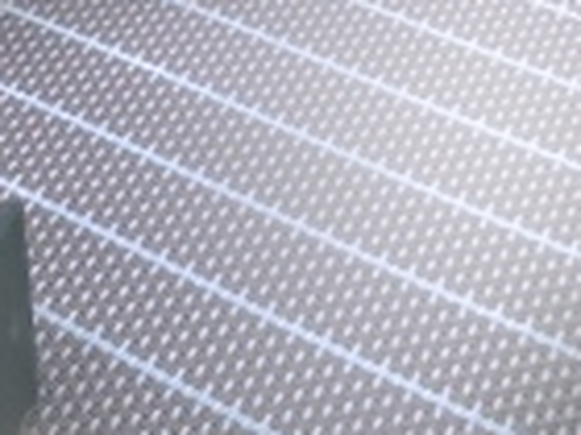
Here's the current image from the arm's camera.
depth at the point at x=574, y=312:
113mm
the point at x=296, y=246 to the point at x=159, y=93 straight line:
31mm
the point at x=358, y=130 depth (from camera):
125mm
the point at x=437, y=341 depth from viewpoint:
110mm
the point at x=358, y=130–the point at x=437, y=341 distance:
32mm
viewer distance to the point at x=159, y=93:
127mm
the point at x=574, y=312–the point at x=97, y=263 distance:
60mm
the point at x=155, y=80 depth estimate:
128mm
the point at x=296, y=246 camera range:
116mm
